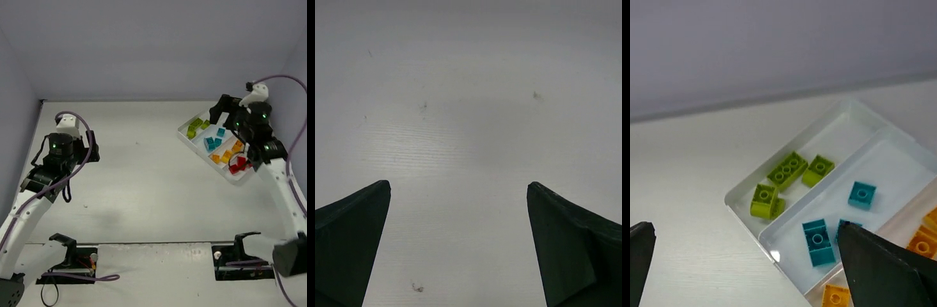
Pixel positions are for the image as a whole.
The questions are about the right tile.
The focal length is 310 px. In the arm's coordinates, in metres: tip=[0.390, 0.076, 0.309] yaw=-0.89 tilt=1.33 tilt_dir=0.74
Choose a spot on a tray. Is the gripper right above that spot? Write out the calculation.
Tray: at (887, 167)
Spot straight below the gripper: (806, 298)
Error right in the picture ≈ 0.136 m
Error up in the picture ≈ 0.182 m
Picture right, in the arm's axes = (cos(yaw), sin(yaw)) = (cos(-0.89), sin(-0.89)) = (0.629, -0.777)
Picture up, in the arm's axes = (-sin(yaw), cos(yaw)) = (0.777, 0.629)
Move = error right · picture right + error up · picture up = 0.136 · (0.629, -0.777) + 0.182 · (0.777, 0.629) = (0.227, 0.009) m
Target = tip + move = (0.390, 0.076) + (0.227, 0.009) = (0.617, 0.085) m
Distance to move = √(0.227² + 0.009²) = 0.227 m
Lined up (within 0.02 m)? 0.227 ≥ 0.02, so no
